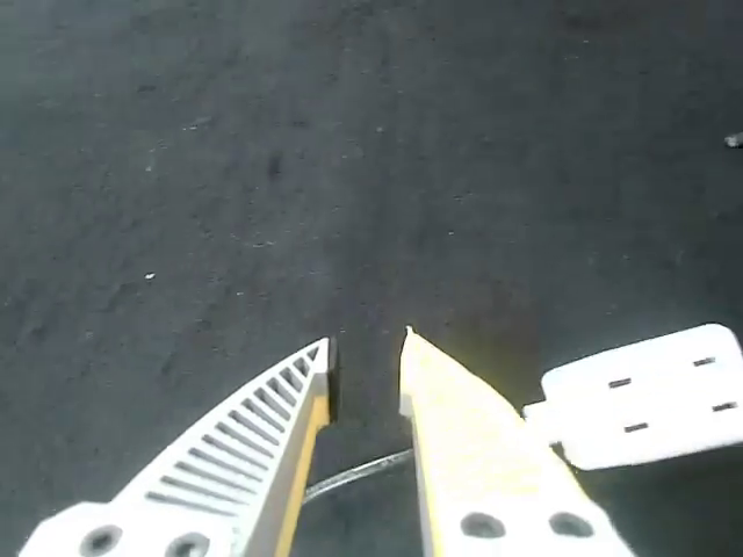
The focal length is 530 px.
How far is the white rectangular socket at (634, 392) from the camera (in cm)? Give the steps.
Actual span ≈ 3.0 cm
Endpoints: (625, 347), (649, 461)
Span in the image = sqrt((649 - 625)^2 + (461 - 347)^2) = 116 px
Depth = focal length * actual span / span in the image = 530 * 3.0 / 116 = 13.7 cm
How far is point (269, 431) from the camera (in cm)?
9.5
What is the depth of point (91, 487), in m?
0.19
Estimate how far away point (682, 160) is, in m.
0.17
